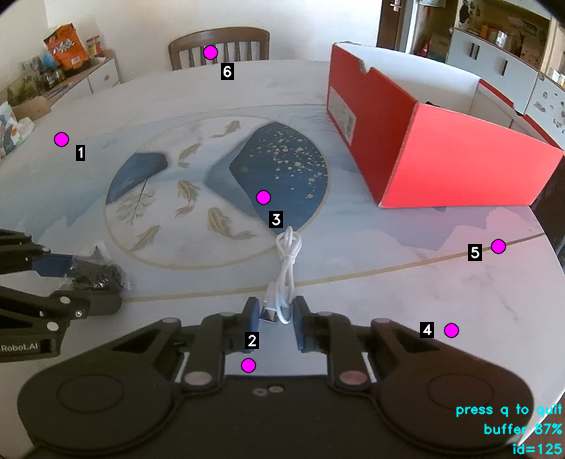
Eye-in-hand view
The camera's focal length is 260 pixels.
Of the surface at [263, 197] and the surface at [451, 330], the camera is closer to the surface at [451, 330].
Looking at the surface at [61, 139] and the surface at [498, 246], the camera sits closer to the surface at [498, 246].
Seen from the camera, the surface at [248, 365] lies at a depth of 15.1 cm.
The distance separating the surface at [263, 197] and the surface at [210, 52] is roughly 114.0 cm.
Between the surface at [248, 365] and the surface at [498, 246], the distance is 26.8 cm.
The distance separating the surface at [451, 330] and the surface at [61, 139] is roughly 64.3 cm.
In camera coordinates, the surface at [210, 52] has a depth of 95.7 cm.
